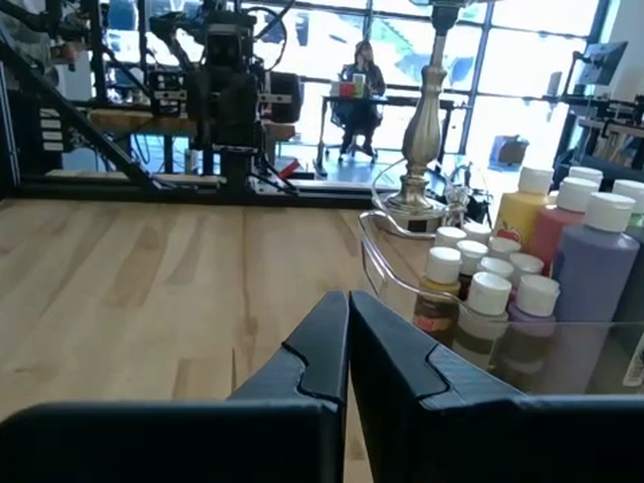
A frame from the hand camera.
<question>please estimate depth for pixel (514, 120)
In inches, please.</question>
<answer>Looks like 176.0 inches.</answer>
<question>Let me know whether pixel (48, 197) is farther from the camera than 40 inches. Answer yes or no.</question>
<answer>no</answer>
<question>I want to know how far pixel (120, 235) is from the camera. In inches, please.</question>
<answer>23.0 inches from the camera.</answer>
